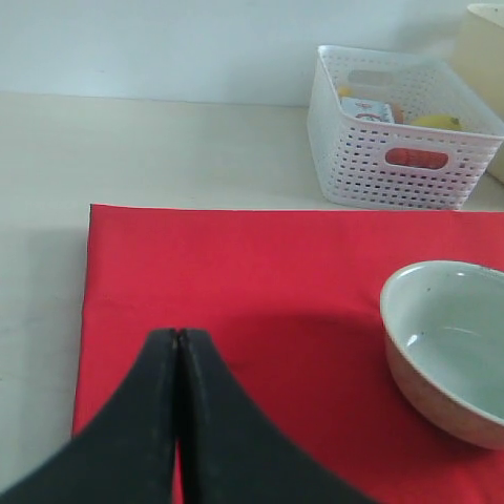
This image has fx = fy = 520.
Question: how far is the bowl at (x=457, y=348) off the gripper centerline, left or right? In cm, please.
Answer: 18.2 cm to the right.

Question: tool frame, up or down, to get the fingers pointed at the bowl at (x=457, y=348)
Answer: Down.

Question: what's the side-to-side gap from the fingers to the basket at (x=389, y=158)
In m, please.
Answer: 0.185 m to the right.

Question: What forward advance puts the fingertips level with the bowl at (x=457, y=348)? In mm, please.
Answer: Roughly 192 mm.

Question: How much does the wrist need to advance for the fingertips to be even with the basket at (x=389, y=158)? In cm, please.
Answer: Roughly 34.9 cm.

